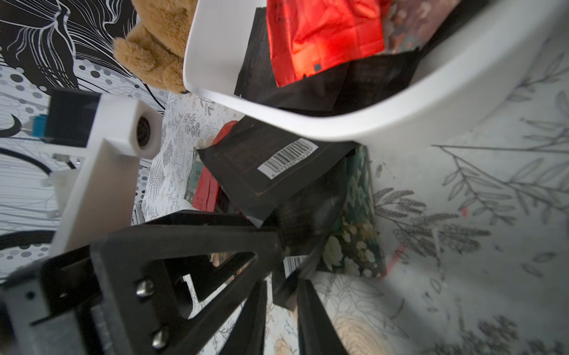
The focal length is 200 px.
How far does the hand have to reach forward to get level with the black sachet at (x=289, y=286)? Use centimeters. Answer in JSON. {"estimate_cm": 1.7}
